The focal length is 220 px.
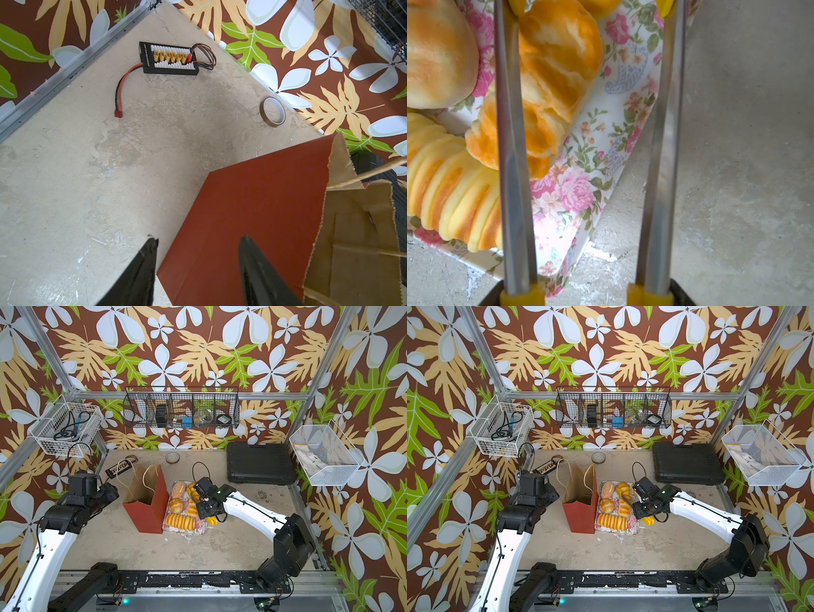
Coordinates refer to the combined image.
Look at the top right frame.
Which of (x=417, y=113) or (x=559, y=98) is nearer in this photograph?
(x=559, y=98)

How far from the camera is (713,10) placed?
0.594 feet

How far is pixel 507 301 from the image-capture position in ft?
0.23

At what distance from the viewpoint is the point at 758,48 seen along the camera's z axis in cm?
18.6

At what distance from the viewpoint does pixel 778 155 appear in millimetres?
195

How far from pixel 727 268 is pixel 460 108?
258 millimetres

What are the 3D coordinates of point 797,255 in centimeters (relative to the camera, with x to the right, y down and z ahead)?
(15.5, 8.0, 20.4)

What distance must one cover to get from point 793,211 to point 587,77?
0.19 meters

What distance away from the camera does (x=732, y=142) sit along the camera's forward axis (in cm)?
19.1

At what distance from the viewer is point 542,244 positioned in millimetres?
188

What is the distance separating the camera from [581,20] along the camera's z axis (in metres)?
0.13

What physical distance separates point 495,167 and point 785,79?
22.2 centimetres

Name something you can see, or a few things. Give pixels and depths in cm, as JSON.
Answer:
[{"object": "floral tray", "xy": [627, 71], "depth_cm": 17.8}]

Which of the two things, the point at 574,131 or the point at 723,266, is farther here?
the point at 723,266

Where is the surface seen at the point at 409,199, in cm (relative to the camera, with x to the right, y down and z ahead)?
(-13.9, 3.0, 13.9)

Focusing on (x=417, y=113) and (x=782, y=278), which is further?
(x=782, y=278)

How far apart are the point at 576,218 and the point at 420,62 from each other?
5.85 inches

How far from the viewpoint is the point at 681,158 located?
0.19 m
